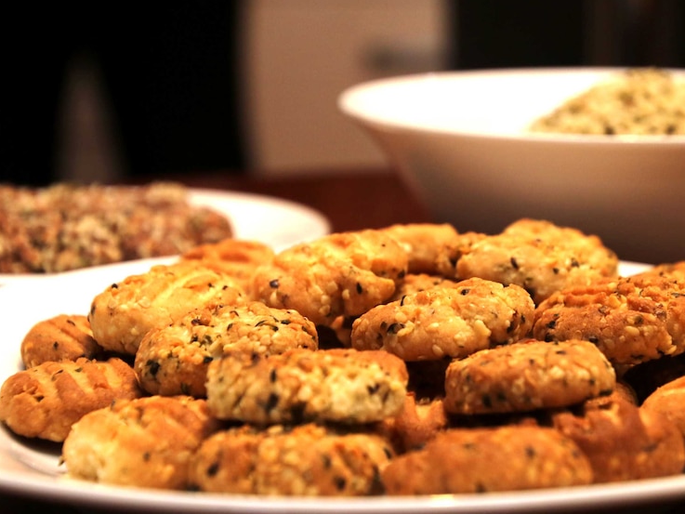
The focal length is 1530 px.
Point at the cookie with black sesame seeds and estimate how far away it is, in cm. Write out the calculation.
Pixel: (488, 463)
Opposite edges: (384, 470), (585, 455)
Size in the image = √((585 − 384)² + (470 − 455)²) = 202 px
Physical size ≈ 5.4 cm
Depth = focal length × physical size ÷ size in the image = 1530 × 5.4 ÷ 202 = 40.9 cm
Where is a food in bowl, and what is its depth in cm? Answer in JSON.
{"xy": [648, 109], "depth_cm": 70.0}
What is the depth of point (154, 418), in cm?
44.3
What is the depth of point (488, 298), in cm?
47.8
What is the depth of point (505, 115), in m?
0.805
